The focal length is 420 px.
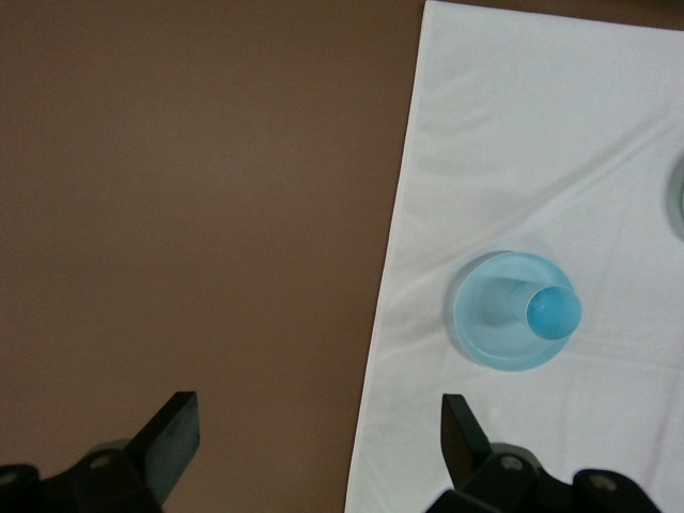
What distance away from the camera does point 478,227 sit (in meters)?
0.621

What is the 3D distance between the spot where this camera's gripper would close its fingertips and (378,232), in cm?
47.7

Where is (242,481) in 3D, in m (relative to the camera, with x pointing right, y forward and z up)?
(-0.173, 0.687, -0.368)

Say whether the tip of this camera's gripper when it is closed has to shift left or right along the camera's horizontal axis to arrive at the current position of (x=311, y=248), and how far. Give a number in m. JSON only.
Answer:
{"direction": "left", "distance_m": 0.041}

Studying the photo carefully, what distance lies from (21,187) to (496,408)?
81.5 cm

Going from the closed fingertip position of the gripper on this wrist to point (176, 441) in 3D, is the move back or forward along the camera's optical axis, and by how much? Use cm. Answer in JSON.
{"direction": "back", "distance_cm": 3.0}

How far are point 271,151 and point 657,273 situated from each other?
24.08 inches

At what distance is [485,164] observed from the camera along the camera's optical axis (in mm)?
608

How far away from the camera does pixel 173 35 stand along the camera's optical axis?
1.947 feet

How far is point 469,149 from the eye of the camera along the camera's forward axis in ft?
1.988

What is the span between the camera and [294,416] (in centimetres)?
66.9

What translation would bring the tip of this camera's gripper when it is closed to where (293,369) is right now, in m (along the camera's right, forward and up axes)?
(-0.072, 0.493, -0.109)

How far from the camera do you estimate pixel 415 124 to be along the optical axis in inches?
23.73

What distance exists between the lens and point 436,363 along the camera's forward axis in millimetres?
649

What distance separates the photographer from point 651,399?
2.135 feet

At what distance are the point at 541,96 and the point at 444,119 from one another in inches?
5.63

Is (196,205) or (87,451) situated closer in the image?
(196,205)

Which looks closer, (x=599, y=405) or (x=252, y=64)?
(x=252, y=64)

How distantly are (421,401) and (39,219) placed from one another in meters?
0.661

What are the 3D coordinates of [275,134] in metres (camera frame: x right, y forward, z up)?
(-0.103, 0.609, 0.187)

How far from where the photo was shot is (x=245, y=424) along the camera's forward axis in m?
0.673

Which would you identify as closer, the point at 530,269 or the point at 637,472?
the point at 530,269

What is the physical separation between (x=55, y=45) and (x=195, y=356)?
0.505m

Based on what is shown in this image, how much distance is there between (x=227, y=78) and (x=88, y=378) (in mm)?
524

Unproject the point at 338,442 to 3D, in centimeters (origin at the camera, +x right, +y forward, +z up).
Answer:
(-1.2, 67.3, -29.7)
